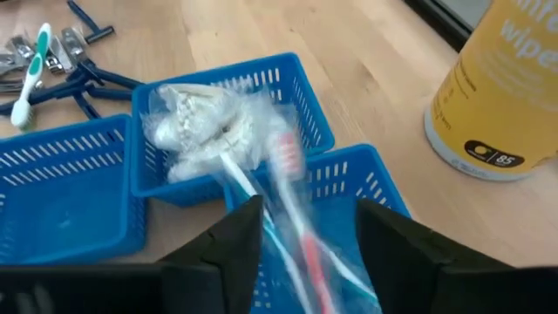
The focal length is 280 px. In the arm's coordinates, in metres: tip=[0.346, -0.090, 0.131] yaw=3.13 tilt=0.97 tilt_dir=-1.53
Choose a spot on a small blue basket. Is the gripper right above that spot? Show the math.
Small blue basket: at (72, 214)
Where the gripper would land: (308, 256)
Offset right in the picture ~ -0.204 m
Offset up in the picture ~ 0.052 m
Picture right, in the arm's axes = (cos(yaw), sin(yaw)) = (cos(3.13), sin(3.13)) = (-1.000, 0.012)
Picture up, in the arm's axes = (-sin(yaw), cos(yaw)) = (-0.012, -1.000)
Move = offset right * picture right + offset up * picture up = -0.204 * (-1.000, 0.012) + 0.052 * (-0.012, -1.000) = (0.203, -0.054) m
New position = tip + move = (0.346, -0.090) + (0.203, -0.054) = (0.549, -0.144) m
Length of the move = sqrt(0.203**2 + (-0.054)**2) = 0.210 m
Lined up (within 0.02 m)? 0.210 >= 0.02, so no
